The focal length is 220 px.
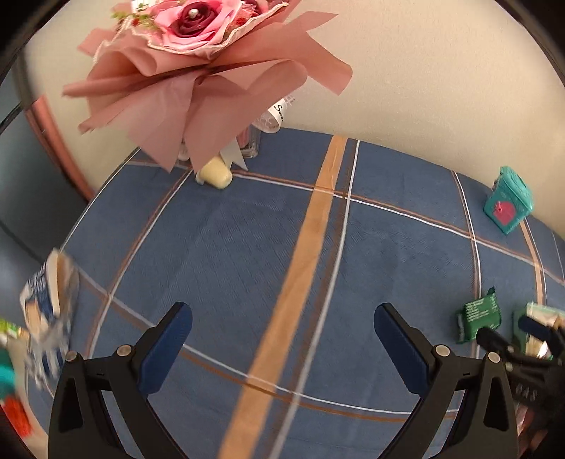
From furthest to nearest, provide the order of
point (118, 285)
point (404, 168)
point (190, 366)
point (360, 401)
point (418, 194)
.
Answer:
point (404, 168) → point (418, 194) → point (118, 285) → point (190, 366) → point (360, 401)

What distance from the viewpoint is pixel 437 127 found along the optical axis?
0.282 m

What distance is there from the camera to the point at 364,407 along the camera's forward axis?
14.1 centimetres

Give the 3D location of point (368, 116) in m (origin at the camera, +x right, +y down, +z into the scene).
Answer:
(0.158, -0.229, 0.323)

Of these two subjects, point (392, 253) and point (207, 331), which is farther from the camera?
point (392, 253)

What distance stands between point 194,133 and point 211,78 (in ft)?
0.199

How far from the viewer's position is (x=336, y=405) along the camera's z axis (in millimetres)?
144

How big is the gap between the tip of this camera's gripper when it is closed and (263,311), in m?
0.070

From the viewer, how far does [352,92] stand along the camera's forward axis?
0.298 metres

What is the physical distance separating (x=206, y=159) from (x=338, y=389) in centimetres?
24.4

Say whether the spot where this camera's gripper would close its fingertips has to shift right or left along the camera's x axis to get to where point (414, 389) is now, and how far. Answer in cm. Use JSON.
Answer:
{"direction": "right", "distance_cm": 5.0}

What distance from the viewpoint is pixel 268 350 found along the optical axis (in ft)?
0.570

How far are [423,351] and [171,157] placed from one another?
0.835 ft

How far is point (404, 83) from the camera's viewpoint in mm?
248

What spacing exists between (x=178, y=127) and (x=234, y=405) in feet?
0.877

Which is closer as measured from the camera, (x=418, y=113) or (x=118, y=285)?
(x=118, y=285)

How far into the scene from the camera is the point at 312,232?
9.26 inches

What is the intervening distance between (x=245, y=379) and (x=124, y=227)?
25.8cm

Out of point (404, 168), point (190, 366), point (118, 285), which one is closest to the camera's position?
point (190, 366)

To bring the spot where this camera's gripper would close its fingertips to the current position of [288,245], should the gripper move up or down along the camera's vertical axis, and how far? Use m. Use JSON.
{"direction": "up", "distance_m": 0.031}

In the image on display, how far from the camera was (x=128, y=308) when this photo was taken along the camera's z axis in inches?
7.60

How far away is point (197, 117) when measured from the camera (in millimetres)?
185

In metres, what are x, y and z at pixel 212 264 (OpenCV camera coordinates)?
(-0.073, 0.023, 0.220)

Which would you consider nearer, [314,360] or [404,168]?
[314,360]

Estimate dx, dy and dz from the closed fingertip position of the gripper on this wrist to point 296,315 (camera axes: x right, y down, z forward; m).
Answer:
(0.014, 0.032, 0.059)

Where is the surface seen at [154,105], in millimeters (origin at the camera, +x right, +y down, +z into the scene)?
(-114, -123, 142)

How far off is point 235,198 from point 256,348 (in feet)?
0.586
